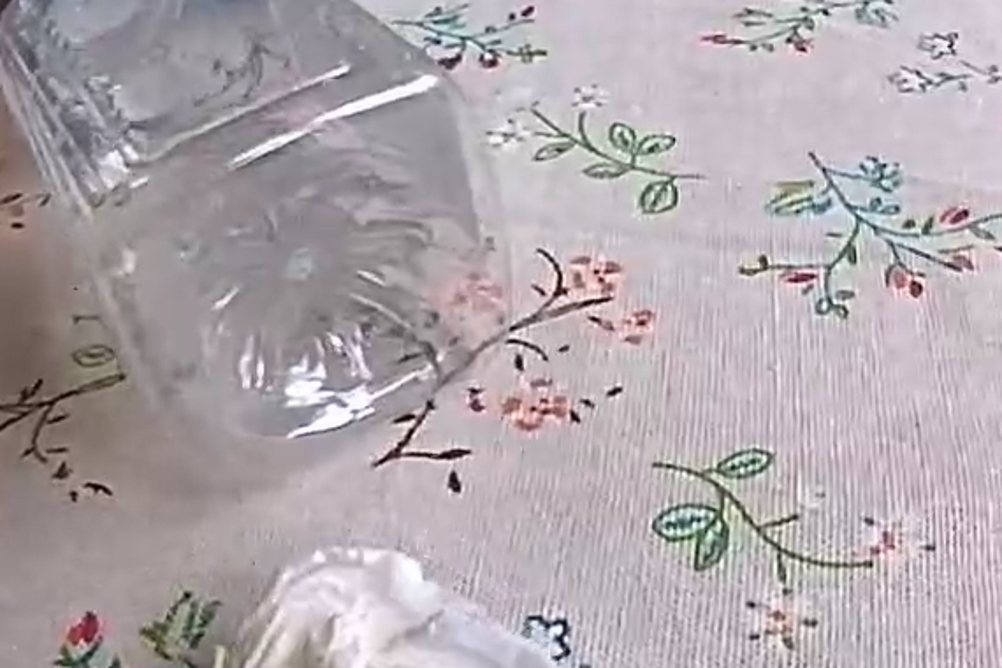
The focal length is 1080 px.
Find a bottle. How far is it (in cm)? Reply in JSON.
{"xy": [275, 192], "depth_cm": 13.6}
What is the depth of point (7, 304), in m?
0.21
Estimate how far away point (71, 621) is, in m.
0.16
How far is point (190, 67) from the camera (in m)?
0.15
